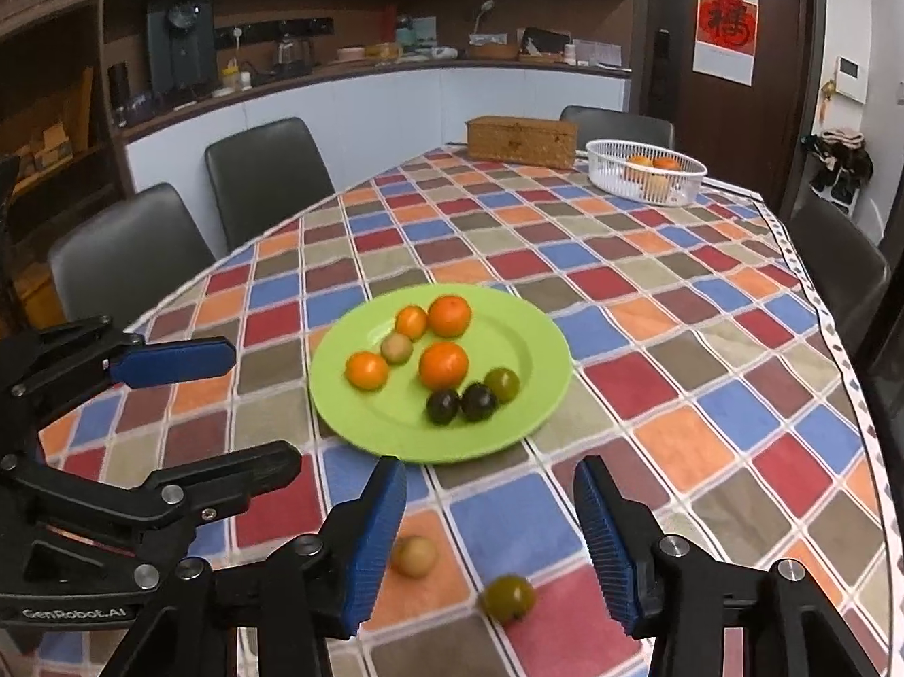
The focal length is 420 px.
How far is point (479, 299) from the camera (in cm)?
42.1
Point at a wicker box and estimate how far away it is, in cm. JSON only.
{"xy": [504, 139], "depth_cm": 88.6}
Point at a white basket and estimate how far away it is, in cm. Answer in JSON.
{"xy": [651, 185], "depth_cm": 69.7}
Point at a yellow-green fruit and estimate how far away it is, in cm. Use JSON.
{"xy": [413, 557], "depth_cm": 21.4}
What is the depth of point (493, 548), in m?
0.240
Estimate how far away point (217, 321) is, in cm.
42.6
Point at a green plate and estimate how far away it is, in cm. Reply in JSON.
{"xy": [508, 333], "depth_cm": 39.1}
